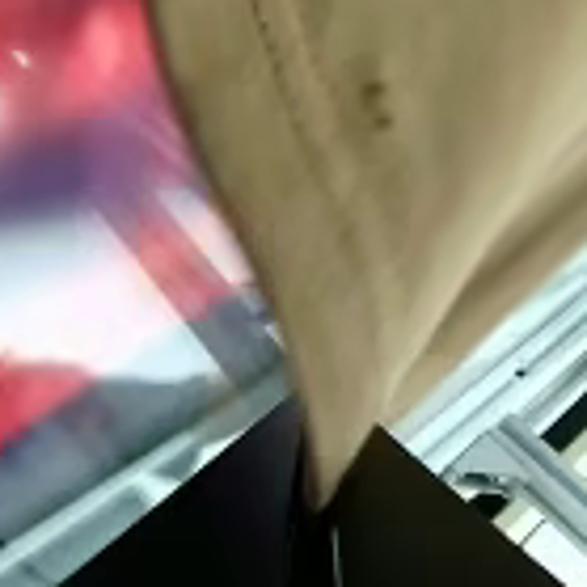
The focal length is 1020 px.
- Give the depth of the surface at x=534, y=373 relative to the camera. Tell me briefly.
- Roughly 51.4 cm from the viewpoint.
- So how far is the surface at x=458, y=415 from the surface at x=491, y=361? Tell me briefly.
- Best guess: 3.1 cm.
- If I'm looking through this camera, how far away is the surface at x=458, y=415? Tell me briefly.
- Depth: 47.8 cm.
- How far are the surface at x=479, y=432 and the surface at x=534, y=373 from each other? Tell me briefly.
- Straight line: 5.1 cm.
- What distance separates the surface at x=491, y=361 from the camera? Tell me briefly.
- The depth is 48.3 cm.
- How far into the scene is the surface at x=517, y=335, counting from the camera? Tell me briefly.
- About 48.7 cm.
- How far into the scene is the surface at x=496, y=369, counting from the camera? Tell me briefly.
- Estimated at 49.4 cm.
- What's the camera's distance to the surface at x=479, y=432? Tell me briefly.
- The camera is 48.6 cm from the surface at x=479, y=432.
